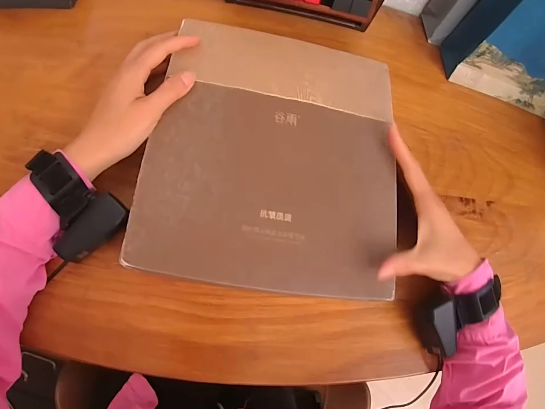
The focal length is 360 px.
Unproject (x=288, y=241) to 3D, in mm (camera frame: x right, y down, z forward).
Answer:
(13, 30, 289)

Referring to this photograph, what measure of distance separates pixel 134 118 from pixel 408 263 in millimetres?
259

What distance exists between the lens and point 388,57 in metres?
0.432

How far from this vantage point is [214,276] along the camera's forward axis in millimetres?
267

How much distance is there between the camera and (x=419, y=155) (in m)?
0.402

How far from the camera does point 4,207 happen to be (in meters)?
0.220

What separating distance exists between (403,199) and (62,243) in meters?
0.303

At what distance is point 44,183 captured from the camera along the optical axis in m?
0.234

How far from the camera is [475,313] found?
30.5cm

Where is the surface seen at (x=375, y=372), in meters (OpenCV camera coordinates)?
(0.108, 0.172, 0.327)

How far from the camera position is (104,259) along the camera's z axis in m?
0.291

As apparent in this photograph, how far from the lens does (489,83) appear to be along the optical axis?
444 millimetres

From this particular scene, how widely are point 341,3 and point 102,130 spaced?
29.1 centimetres

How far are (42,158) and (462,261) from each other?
37.8 centimetres

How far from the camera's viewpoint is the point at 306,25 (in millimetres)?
422

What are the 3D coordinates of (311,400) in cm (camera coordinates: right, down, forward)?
(7.2, 32.4, 52.6)

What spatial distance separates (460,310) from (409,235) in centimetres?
10.0
